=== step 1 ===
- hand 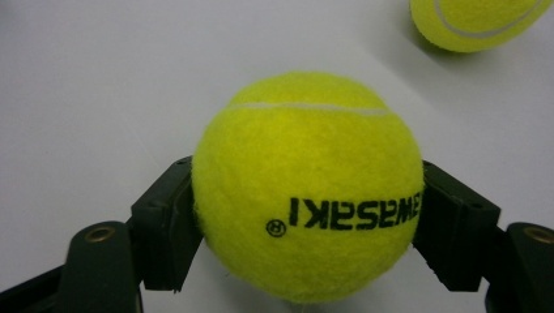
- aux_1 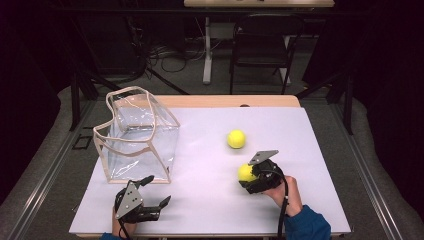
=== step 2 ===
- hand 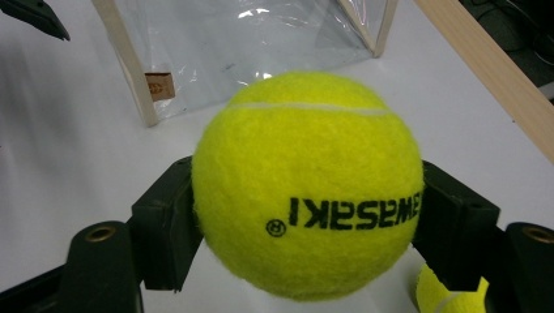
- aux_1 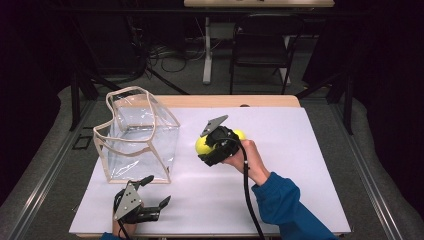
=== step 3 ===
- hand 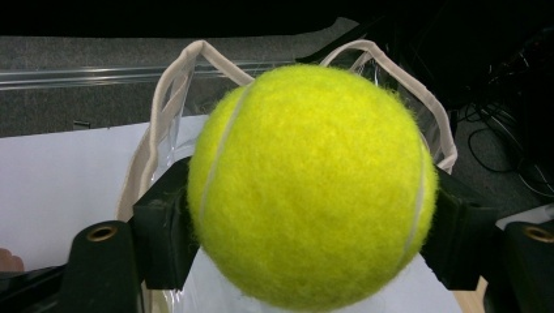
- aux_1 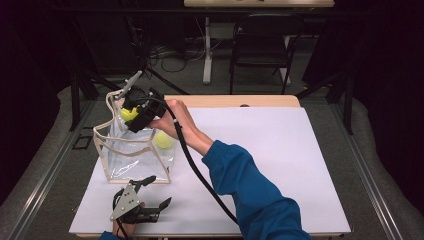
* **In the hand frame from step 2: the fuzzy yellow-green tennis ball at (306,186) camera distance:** 6 centimeters
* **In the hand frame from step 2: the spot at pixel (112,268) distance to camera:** 5 centimeters
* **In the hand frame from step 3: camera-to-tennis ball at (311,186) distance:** 6 centimeters
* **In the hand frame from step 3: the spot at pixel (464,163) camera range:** 136 centimeters
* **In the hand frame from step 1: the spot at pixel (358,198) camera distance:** 6 centimeters
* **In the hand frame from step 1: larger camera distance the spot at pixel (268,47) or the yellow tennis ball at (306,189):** the spot at pixel (268,47)
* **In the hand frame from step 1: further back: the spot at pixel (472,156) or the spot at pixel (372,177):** the spot at pixel (472,156)
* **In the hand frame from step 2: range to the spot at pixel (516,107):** 33 centimeters
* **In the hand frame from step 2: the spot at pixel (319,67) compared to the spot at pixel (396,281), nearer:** the spot at pixel (396,281)
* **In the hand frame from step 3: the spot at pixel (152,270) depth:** 7 centimeters
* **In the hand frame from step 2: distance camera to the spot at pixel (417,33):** 33 centimeters
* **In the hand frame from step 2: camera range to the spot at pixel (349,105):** 7 centimeters
